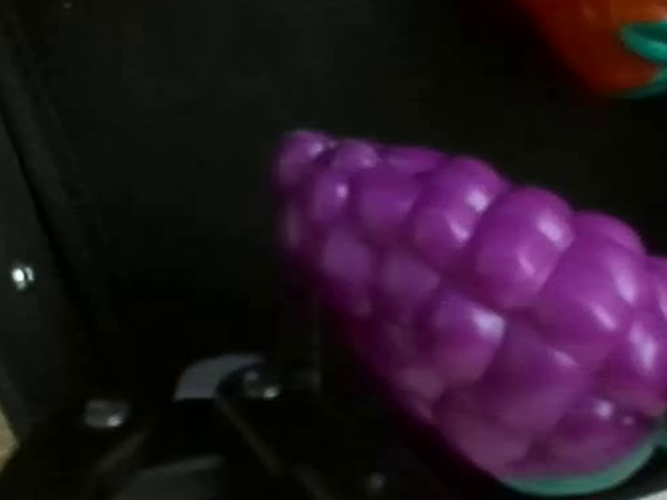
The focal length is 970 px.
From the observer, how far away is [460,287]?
14.5cm

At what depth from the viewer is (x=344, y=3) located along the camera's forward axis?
20.9 cm

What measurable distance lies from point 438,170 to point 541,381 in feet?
0.120

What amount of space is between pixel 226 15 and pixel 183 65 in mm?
14

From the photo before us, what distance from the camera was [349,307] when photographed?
0.496 feet

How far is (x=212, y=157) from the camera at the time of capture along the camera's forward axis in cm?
21.5

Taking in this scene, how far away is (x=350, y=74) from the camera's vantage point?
21.2cm

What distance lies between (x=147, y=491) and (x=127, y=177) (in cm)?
11.7

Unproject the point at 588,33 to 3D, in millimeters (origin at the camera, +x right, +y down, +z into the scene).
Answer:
(47, -40, 180)

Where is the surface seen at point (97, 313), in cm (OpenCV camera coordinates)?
(-5.3, 1.4, 21.8)

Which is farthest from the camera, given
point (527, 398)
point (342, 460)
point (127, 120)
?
point (127, 120)

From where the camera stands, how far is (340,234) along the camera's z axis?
0.153m

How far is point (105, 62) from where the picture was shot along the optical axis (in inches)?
8.29

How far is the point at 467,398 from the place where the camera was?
0.475 ft

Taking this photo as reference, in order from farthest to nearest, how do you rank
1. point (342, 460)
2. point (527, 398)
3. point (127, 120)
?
1. point (127, 120)
2. point (527, 398)
3. point (342, 460)

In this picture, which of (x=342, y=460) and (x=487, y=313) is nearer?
(x=342, y=460)

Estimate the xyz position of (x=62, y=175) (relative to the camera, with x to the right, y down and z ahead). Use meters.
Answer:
(-0.060, -0.016, 0.214)

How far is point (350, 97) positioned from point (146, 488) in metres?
0.121

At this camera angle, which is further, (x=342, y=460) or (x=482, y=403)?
(x=482, y=403)

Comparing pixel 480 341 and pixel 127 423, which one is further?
pixel 480 341

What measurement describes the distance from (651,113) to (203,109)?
0.100 metres

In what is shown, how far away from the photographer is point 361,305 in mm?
150

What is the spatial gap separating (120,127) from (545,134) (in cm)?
9.5
